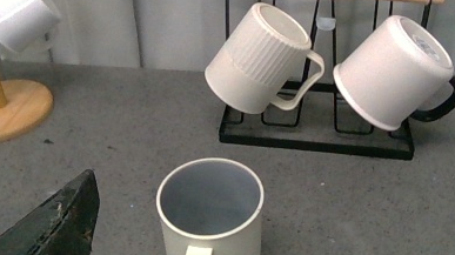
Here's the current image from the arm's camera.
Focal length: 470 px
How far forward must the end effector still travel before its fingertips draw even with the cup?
14.6 cm ahead.
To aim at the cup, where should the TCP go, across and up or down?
Move 3.0 cm left and 19.0 cm down.
